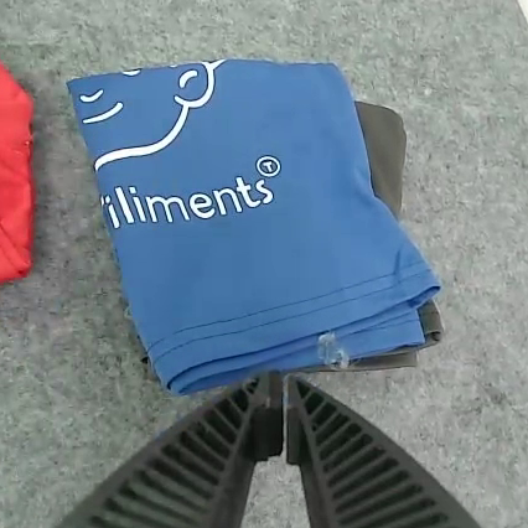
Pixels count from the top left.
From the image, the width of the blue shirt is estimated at 14.0 centimetres.
